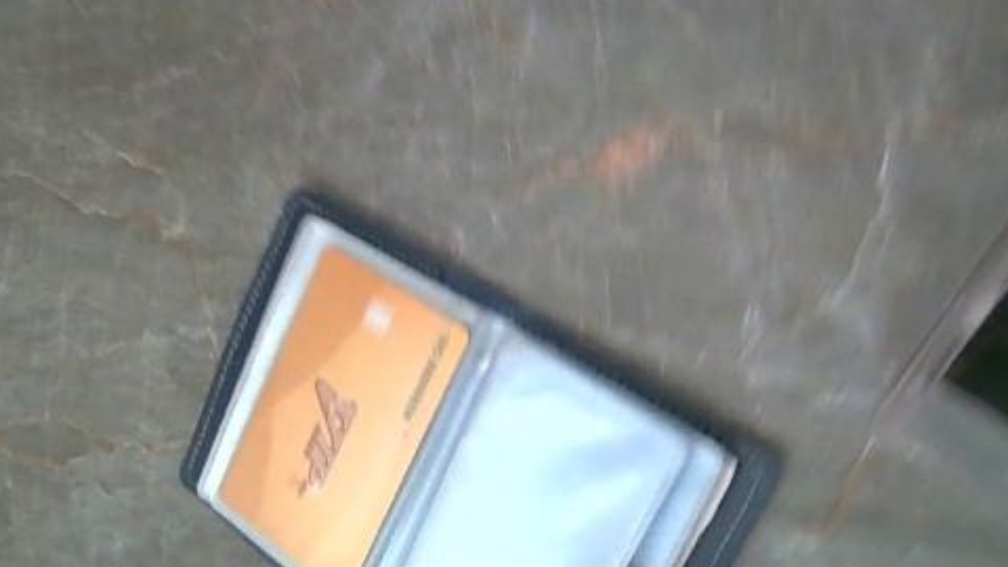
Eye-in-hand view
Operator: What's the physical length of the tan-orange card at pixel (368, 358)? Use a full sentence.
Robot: In real life, the tan-orange card at pixel (368, 358) is about 0.086 meters long.
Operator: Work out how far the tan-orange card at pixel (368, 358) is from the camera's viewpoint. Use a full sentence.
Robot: The distance between the lens and the tan-orange card at pixel (368, 358) is 0.226 meters.
